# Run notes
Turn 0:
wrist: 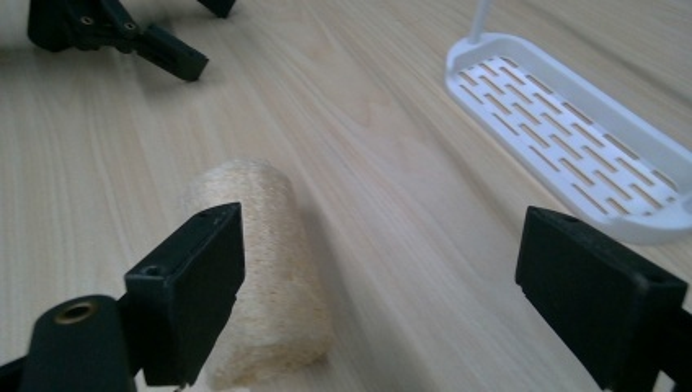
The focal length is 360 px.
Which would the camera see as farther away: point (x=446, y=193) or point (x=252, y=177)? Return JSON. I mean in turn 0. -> {"estimate": "point (x=446, y=193)"}
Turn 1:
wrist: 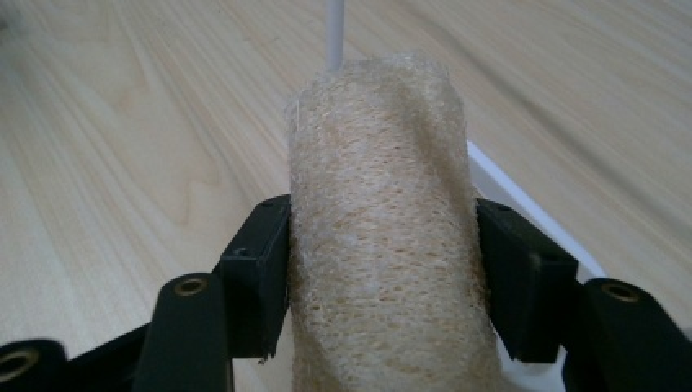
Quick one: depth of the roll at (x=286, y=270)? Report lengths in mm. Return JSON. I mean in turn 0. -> {"estimate_mm": 129}
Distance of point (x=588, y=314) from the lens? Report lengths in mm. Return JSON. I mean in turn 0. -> {"estimate_mm": 72}
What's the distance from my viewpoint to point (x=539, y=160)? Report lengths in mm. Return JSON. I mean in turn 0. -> {"estimate_mm": 199}
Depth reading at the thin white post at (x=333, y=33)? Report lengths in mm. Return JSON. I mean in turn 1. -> {"estimate_mm": 147}
